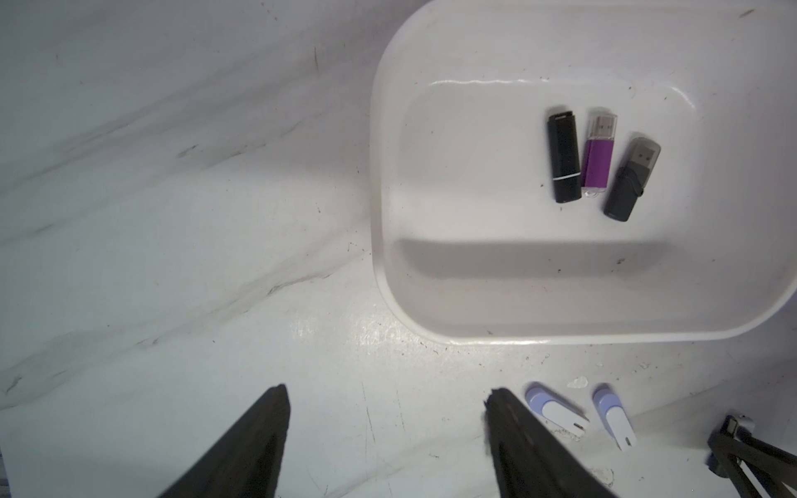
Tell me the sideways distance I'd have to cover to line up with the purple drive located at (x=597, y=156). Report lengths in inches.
right: 5.7 in
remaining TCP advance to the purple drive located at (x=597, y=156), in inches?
5.5 in
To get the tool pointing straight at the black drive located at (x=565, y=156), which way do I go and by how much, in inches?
right: 4.7 in, then up: 2.0 in
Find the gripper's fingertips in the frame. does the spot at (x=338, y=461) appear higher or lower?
lower
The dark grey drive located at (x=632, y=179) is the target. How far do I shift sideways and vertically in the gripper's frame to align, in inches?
right: 6.7 in, then up: 1.5 in
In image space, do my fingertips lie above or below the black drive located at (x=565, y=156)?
below
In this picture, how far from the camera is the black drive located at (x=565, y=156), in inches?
7.6 in
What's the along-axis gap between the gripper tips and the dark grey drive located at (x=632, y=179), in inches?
5.3 in
